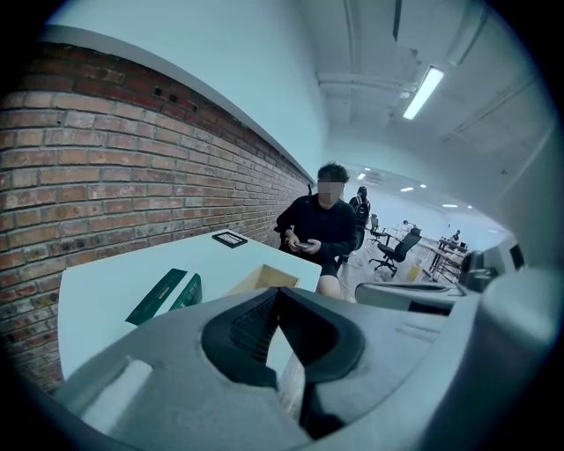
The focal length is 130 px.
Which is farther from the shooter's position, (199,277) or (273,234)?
(273,234)

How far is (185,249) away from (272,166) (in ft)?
3.537

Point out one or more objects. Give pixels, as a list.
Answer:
- white table [98, 295]

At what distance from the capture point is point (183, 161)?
511mm

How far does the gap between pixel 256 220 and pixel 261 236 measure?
240 mm

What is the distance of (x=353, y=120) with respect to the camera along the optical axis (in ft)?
8.267

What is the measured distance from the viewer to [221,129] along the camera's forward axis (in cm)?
62.7

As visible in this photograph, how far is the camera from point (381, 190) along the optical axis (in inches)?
156.06

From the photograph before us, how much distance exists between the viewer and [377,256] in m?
3.047

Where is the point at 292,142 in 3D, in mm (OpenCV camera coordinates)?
(126, -797, 1193)

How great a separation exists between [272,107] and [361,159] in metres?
2.854

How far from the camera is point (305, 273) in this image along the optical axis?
0.509 metres

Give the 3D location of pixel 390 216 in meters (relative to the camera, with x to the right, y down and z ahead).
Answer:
(3.967, -0.228, 3.919)

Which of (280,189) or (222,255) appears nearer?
(222,255)

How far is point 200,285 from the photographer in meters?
0.254

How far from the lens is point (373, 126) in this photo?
2.360 m

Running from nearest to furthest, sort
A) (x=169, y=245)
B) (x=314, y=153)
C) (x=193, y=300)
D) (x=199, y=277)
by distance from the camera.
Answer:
(x=193, y=300)
(x=199, y=277)
(x=169, y=245)
(x=314, y=153)

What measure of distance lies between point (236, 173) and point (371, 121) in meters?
3.572
